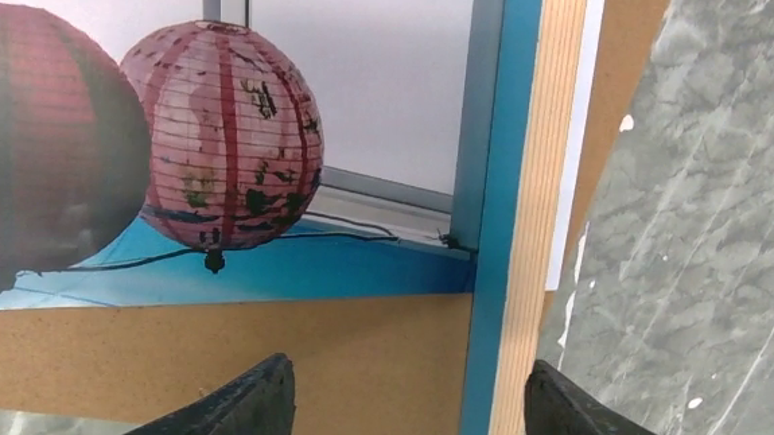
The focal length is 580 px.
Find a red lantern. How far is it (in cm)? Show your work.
Pixel: (218, 84)
Endpoints: (211, 22), (242, 248)
Size in pixels = √((242 - 211)² + (248 - 22)²) = 228 px
Physical size ≈ 5.9 cm
Depth = focal length × physical size / size in pixels = 580 × 5.9 / 228 = 15.0 cm
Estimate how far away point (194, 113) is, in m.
0.152
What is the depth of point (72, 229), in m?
0.149
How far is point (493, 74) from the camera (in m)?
0.180
